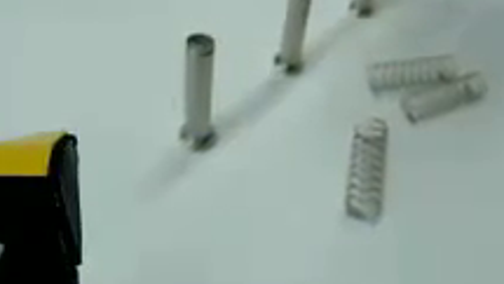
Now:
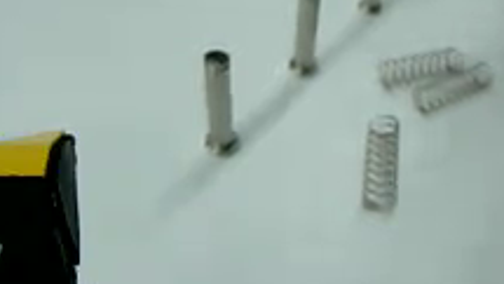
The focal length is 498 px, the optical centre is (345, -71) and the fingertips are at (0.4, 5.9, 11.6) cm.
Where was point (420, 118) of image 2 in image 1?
[409, 125]
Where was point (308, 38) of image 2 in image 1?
[296, 34]
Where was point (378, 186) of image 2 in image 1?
[362, 192]
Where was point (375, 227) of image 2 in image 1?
[360, 232]
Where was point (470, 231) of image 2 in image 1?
[458, 243]
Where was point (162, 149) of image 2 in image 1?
[138, 136]
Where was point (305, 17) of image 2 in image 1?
[295, 11]
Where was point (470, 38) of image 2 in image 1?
[462, 47]
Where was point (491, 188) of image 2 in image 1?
[480, 201]
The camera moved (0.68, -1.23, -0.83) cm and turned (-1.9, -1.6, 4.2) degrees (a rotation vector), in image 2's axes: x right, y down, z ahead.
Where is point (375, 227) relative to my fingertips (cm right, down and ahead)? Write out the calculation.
Match in image 1: (360, 232)
Lens distortion: significant, but it mostly cancels in the depth
Without the rotation = (360, 232) rotated by (1.9, 1.6, -4.2) degrees = (395, 208)
Disparity in x = 395 - 375 = 20 px
Pixels from centre = 395 - 345 = 50 px
Depth = (focal length * move right - pixels from centre * move ahead) / disparity = (498 * 0.68 - 50 * (-0.83)) / 20 = (338.64 - (-41.5)) / 20 = 380.14 / 20 = 19.0 cm
Right of the camera ≈ 1.3 cm
Down from the camera ≈ 13.0 cm
Offset = (right, down, depth) - fingertips = (1.3, 13.0, 19.0) - (0.4, 5.9, 11.6) = (0.9, 7.1, 7.4) cm
Between the fingers? no
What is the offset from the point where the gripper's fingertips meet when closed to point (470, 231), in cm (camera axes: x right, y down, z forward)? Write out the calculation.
Match in image 1: (458, 243)
Lens distortion: too large to triangulate
Depth by eye ≈ 19.5 cm
Right of the camera ≈ 5.8 cm
Down from the camera ≈ 14.0 cm
Offset = (right, down, depth) - fingertips = (5.8, 14.0, 19.5) - (0.4, 5.9, 11.6) = (5.4, 8.1, 7.9) cm
Between the fingers? no
